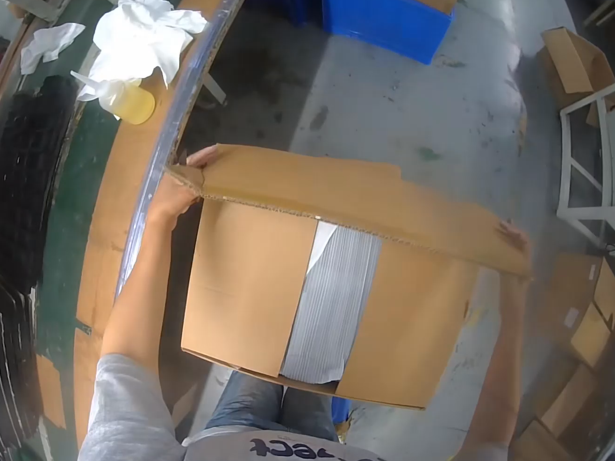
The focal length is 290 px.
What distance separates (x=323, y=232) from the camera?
487mm

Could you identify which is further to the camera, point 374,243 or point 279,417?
point 279,417

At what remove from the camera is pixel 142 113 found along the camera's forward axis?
41.8cm

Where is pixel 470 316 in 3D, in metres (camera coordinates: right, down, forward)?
(0.809, 0.387, 1.191)

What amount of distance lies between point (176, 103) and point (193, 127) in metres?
0.828

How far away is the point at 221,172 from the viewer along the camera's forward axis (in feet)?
1.202

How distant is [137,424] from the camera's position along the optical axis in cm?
16.3

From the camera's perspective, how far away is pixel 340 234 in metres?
0.485

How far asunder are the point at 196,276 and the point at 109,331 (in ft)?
0.807

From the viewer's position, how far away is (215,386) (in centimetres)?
118.8

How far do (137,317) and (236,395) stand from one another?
41.5 centimetres

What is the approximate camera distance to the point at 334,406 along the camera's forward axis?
83.3 centimetres

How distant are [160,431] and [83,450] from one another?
7.5 centimetres

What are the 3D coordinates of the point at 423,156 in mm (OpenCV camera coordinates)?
(487, -309, 1098)

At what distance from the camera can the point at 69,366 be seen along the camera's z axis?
453 millimetres

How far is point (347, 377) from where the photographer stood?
0.480m

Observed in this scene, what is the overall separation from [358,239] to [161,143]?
0.369m

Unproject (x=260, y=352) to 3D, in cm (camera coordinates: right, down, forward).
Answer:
(-8.3, 22.6, 49.4)

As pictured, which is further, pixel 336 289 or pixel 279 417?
pixel 279 417

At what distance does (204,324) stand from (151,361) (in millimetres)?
232
